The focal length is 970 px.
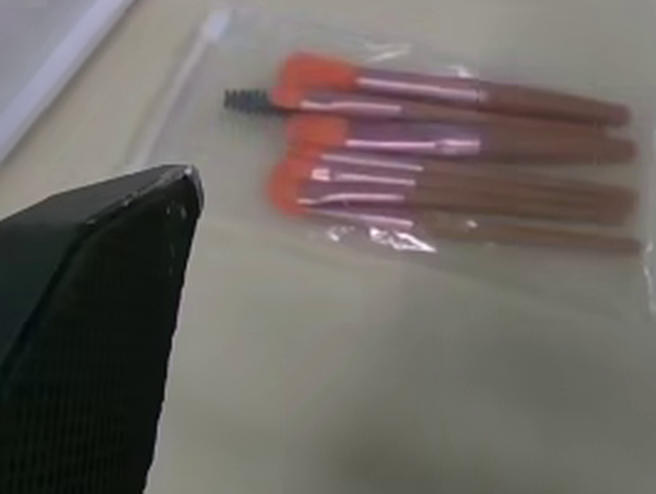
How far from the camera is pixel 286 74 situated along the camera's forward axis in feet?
1.005

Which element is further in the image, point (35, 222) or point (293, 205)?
point (293, 205)

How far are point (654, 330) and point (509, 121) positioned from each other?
0.081 meters

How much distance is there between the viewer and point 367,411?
0.241 metres

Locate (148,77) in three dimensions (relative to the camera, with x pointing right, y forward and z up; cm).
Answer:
(-5.7, 31.1, 5.5)

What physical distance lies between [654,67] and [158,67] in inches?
6.58

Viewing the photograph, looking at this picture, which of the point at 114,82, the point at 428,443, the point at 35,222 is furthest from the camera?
the point at 114,82

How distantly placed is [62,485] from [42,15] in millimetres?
222

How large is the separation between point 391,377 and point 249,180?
76mm

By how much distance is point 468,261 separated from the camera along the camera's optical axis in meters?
0.269

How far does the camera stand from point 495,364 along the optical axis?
24.9 cm

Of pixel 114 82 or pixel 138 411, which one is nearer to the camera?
pixel 138 411

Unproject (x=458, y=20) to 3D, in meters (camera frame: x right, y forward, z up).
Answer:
(0.045, 0.331, 0.080)

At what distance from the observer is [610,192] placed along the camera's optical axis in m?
0.282

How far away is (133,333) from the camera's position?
0.084 meters

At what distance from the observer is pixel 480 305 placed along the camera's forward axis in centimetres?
26.0

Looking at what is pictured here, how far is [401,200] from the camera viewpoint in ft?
0.911

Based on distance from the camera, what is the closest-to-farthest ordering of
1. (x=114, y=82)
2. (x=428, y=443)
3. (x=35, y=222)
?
(x=35, y=222)
(x=428, y=443)
(x=114, y=82)

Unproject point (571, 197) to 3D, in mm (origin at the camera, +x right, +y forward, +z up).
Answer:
(71, 279, 15)

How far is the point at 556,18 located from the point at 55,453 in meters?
0.297

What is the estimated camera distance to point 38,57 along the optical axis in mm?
275

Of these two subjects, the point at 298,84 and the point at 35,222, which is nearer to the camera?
the point at 35,222

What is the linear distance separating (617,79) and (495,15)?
0.165ft
